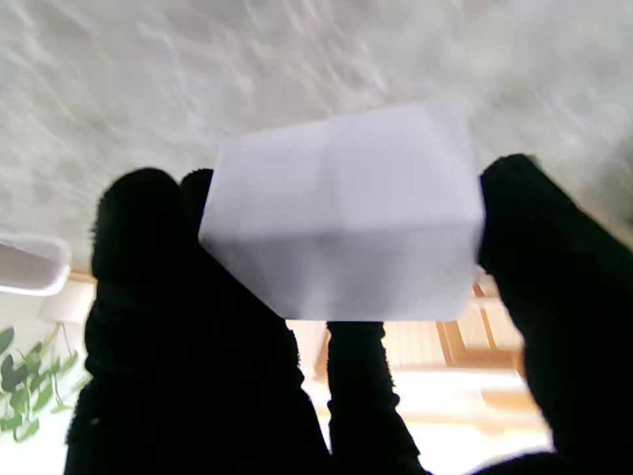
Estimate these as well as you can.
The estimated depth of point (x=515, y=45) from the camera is 13 cm.
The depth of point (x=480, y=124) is 17 cm.
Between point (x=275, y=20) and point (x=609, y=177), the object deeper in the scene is point (x=609, y=177).
